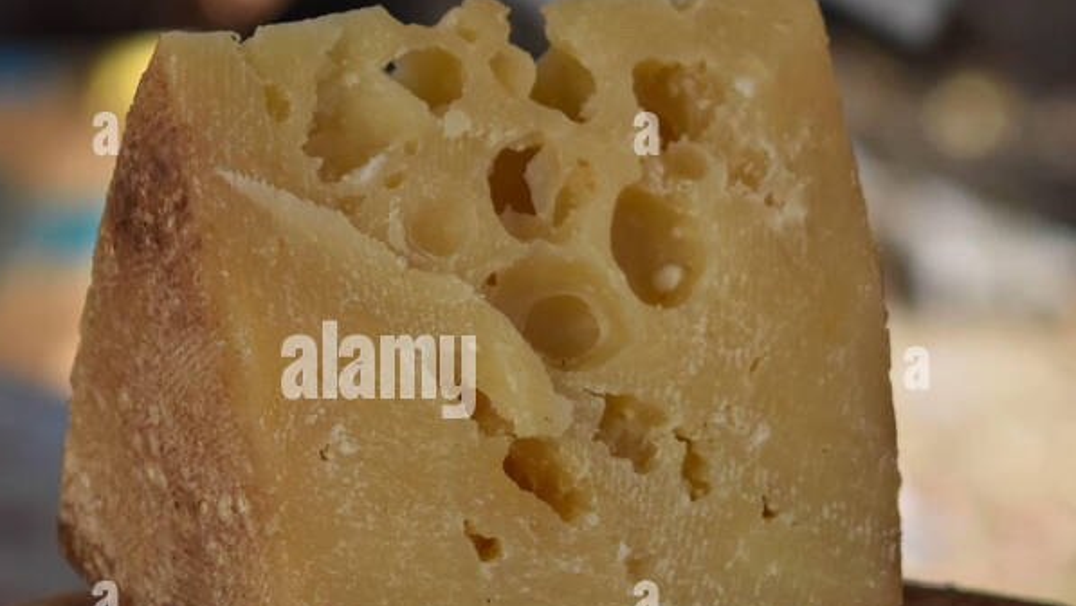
Camera distance of the wedge of cheese at [492, 354]? In centimeters, please. Use a full sentence.
Answer:
In this image, the depth of the wedge of cheese at [492, 354] is roughly 56.0 centimeters.
